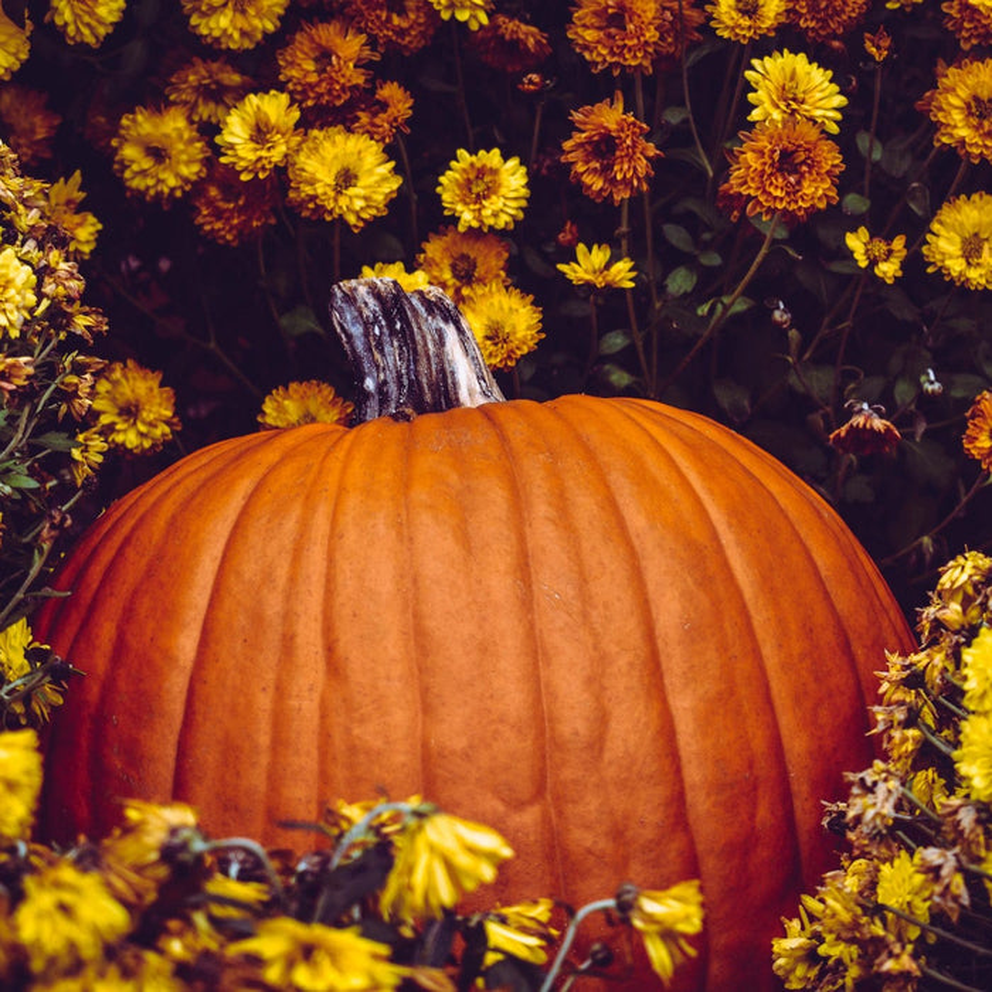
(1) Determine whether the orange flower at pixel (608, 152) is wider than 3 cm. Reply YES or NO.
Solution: YES
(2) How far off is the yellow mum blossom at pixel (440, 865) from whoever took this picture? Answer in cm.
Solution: 47.2 cm
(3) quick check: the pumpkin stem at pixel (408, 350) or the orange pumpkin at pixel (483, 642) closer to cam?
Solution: the orange pumpkin
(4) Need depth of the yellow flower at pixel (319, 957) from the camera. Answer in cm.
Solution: 44.8 cm
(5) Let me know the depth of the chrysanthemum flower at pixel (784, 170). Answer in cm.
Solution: 79.3 cm
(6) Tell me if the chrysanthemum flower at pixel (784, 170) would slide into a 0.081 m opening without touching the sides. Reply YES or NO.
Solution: YES
